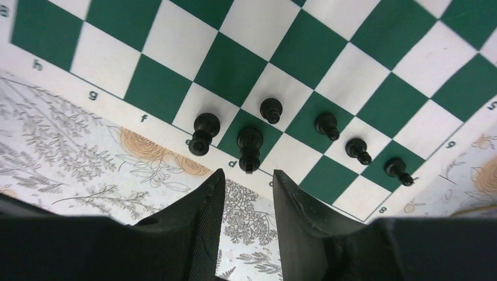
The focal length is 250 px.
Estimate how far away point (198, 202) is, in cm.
9.2
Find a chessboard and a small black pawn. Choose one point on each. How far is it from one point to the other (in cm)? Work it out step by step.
Chessboard: pixel (385, 62), depth ~ 16.7 cm
Small black pawn: pixel (394, 168), depth ~ 19.5 cm
Difference in the image plane ~ 7.6 cm
Depth difference = 19.5 - 16.7 = 2.8 cm
Straight-line distance = sqrt(difference in the image plane**2 + depth difference**2) = sqrt(7.6**2 + 2.8**2) = 8.1 cm
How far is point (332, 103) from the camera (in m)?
0.179
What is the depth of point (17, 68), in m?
0.169
